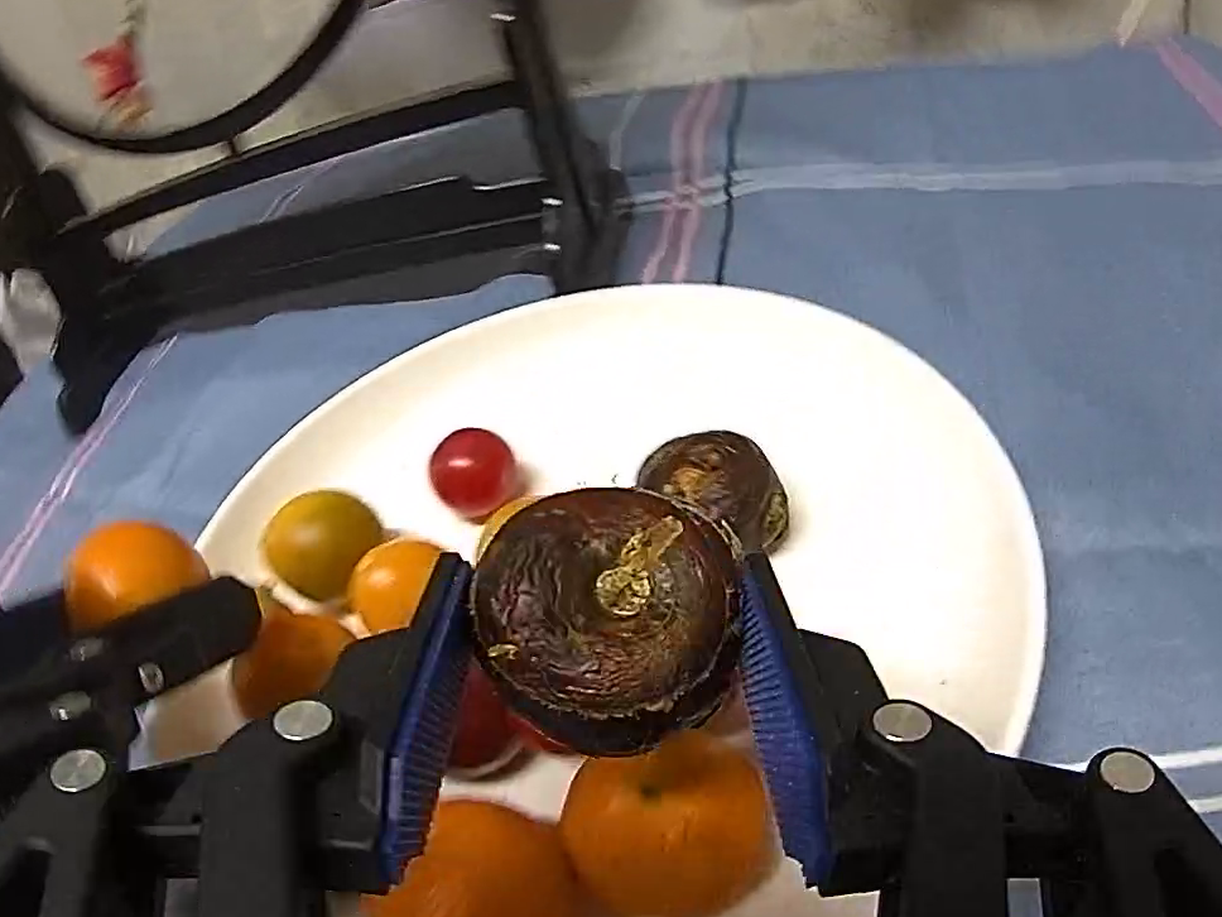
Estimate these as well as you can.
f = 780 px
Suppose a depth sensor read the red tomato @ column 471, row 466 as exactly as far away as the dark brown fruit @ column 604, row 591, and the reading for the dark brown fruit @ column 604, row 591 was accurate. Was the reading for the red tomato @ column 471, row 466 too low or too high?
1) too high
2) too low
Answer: 2) too low
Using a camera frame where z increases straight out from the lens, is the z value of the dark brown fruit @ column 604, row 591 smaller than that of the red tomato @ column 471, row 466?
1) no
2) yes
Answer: 2) yes
